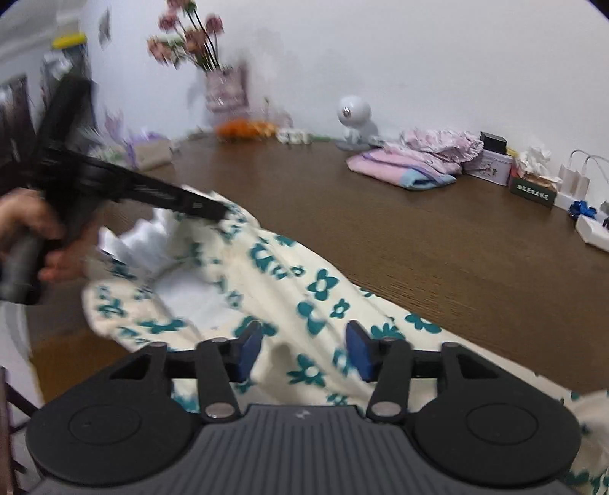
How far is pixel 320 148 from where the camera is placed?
638mm

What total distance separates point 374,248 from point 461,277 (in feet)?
0.316

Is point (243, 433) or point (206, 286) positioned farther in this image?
point (206, 286)

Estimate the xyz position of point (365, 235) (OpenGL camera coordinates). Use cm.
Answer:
(6.6, 3.0, -31.6)

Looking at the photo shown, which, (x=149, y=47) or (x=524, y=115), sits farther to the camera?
(x=149, y=47)

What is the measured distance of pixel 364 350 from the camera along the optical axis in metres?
0.097

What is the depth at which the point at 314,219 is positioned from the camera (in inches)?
13.71

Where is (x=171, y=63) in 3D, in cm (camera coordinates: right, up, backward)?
(-46.2, 67.9, -71.1)

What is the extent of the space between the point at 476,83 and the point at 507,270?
0.473m

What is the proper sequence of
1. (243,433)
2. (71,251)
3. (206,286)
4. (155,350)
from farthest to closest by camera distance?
(206,286)
(71,251)
(155,350)
(243,433)

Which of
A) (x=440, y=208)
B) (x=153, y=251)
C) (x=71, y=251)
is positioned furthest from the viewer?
(x=440, y=208)

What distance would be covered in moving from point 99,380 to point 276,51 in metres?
0.951

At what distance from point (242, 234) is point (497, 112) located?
60.3cm

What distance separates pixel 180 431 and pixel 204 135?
101.8cm

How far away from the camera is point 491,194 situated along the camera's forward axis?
0.429 m

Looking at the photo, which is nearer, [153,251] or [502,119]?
[153,251]

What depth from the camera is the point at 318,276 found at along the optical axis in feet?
0.709

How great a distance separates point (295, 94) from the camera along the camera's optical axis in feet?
2.500

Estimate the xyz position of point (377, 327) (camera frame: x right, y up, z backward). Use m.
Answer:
(0.042, -0.039, -0.161)

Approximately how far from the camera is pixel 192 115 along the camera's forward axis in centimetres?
110.3

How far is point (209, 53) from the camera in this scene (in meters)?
0.715

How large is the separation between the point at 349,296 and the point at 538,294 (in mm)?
215

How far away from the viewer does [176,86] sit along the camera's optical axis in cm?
107.6
